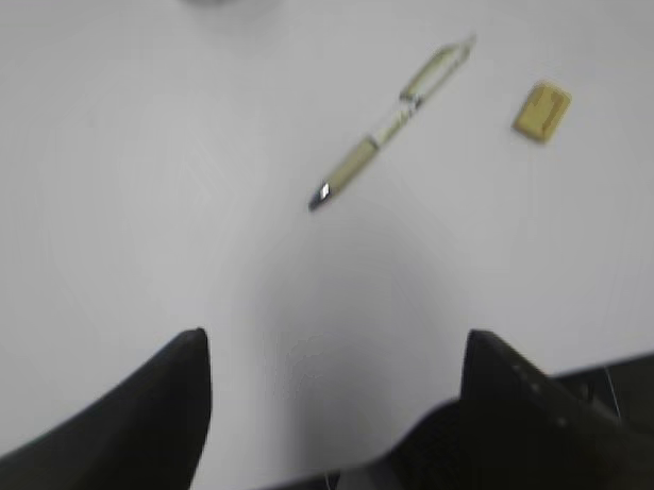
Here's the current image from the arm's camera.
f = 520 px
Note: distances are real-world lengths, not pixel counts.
Measured point to point, pixel 489,113 and pixel 302,187 are 0.120 m apart.
The distance from pixel 191,29 to pixel 336,429 is 0.244 m.
Pixel 336,429 lies at roughly 0.297 m from the camera.
The photo places pixel 313,238 at a depth of 0.300 m.
Comparing how far pixel 533,449 and pixel 302,187 are from the camera, the farther is pixel 302,187.
The camera sees pixel 489,113 at a depth of 0.310 m.
